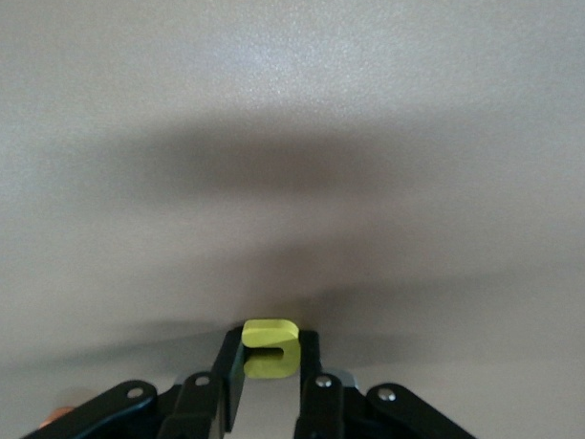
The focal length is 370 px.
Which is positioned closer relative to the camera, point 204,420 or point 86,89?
point 204,420

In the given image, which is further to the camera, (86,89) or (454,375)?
(454,375)

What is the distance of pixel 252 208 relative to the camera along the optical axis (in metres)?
0.144

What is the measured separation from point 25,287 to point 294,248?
116mm

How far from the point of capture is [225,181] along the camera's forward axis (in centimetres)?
14.2

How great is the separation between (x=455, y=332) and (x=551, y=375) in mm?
48

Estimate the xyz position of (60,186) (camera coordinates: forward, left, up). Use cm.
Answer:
(14.5, 9.1, 1.3)

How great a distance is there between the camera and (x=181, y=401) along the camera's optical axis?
10.9cm

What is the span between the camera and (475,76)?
12.8cm

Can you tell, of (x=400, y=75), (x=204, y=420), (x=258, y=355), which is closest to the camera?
(x=204, y=420)

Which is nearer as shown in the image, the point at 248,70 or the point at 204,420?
the point at 204,420

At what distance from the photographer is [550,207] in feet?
0.455

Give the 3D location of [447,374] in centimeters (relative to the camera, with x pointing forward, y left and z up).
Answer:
(16.0, -6.8, -6.8)

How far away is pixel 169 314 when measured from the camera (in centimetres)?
15.8

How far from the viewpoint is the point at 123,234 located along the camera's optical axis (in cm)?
14.9

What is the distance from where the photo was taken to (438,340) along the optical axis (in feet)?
0.510

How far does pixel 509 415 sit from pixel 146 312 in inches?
6.57

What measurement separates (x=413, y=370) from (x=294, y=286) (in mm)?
65

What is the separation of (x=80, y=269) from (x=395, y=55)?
0.487ft

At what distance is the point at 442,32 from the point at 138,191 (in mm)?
125

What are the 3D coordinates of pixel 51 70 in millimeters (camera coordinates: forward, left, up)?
(134, 87, 54)

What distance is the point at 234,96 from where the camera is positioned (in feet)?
0.438

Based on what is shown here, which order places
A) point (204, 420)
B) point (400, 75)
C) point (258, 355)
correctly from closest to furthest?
point (204, 420), point (400, 75), point (258, 355)
